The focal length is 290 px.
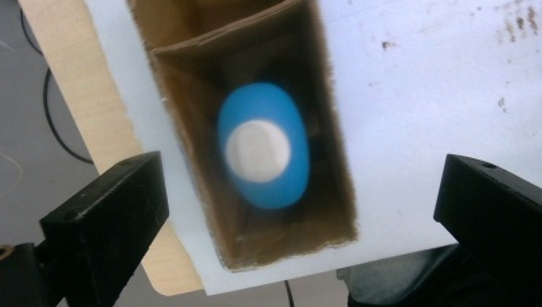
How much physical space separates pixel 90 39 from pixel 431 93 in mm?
386

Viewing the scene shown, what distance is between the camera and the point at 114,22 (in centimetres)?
32.3

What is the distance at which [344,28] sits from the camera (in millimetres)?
308

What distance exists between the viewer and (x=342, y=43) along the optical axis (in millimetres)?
311

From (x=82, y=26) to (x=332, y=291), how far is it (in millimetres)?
1107

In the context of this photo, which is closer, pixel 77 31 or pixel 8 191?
pixel 77 31

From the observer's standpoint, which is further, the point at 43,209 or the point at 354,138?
the point at 43,209

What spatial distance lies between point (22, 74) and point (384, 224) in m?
1.31

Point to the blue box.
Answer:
(255,148)

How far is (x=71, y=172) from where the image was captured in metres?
1.14

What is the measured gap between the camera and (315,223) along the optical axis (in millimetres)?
217

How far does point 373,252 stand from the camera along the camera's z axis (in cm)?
37.0

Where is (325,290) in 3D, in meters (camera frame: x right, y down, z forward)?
(0.205, 0.516, 1.092)

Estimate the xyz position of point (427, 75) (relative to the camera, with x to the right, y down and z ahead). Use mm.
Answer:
(170, -84, 314)

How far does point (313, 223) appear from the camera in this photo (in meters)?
0.22

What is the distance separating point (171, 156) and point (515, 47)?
1.307ft

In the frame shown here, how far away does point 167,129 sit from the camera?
0.35 meters

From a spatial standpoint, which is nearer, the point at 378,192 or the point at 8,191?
the point at 378,192
